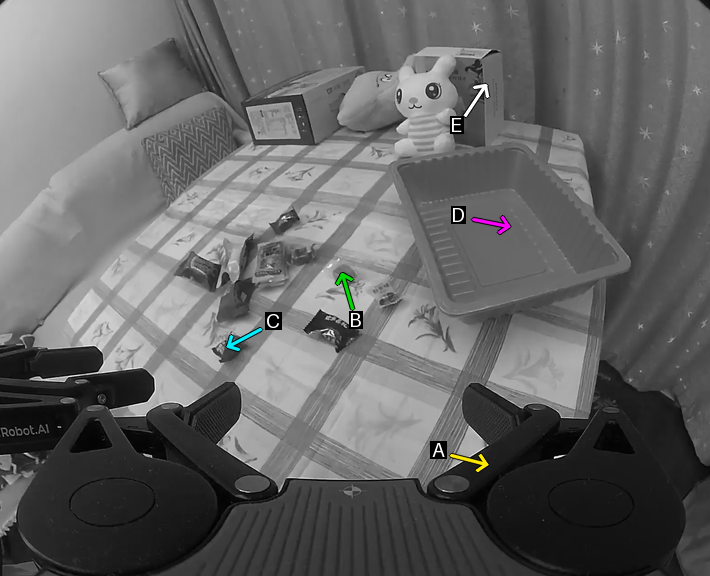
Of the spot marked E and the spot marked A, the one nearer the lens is the spot marked A.
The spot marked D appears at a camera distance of 42.0 cm.
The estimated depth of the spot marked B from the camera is 41.3 cm.
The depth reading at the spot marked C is 36.5 cm.
